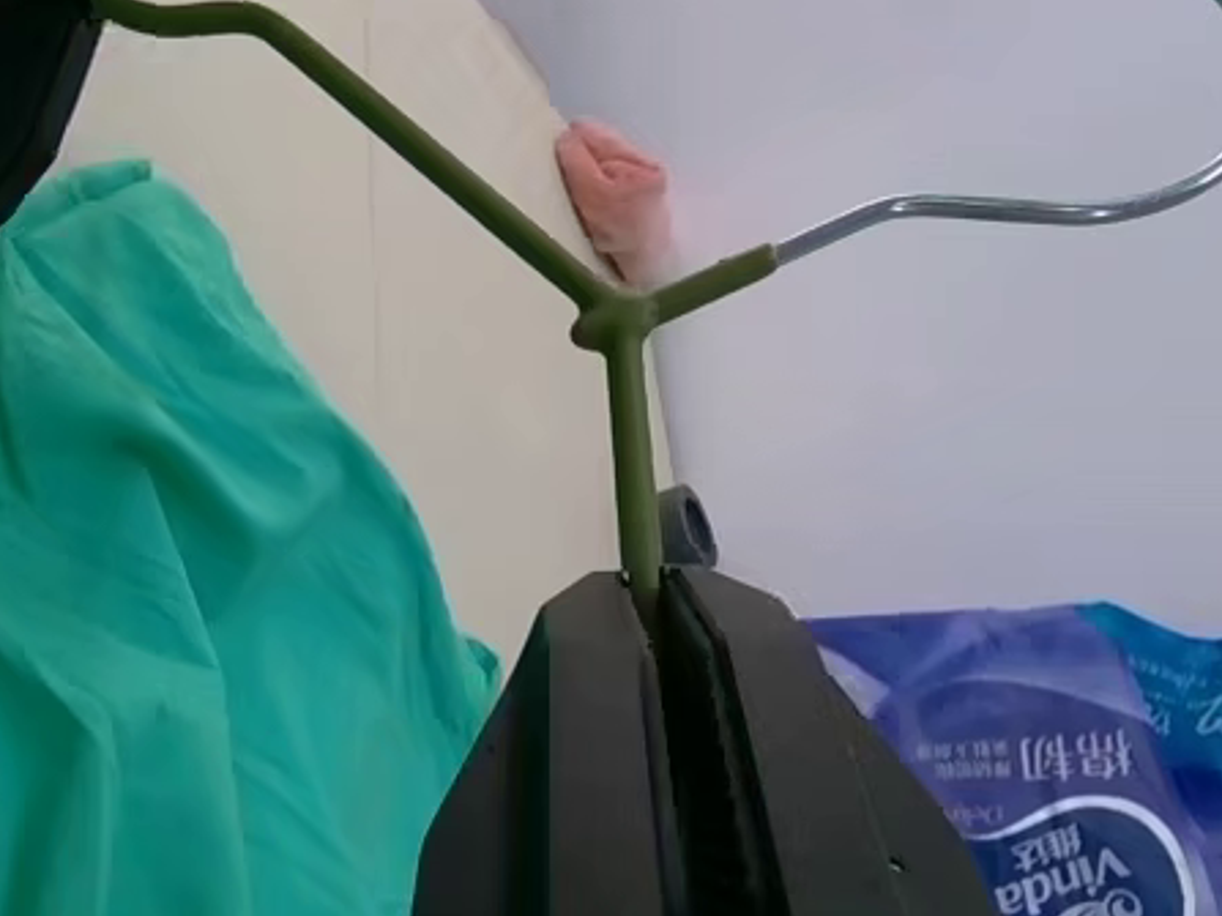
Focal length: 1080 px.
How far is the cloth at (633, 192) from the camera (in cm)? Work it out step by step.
Physical span ≈ 6.9 cm
Edges: (579, 220), (665, 177)
Span in the image = √((665 − 579)² + (220 − 177)²) = 96 px
Distance from the camera = focal length × physical span ÷ span in the image = 1080 × 6.9 ÷ 96 = 77.6 cm
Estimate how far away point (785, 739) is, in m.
0.071
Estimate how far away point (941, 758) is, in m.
0.521
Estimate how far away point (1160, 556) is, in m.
0.629
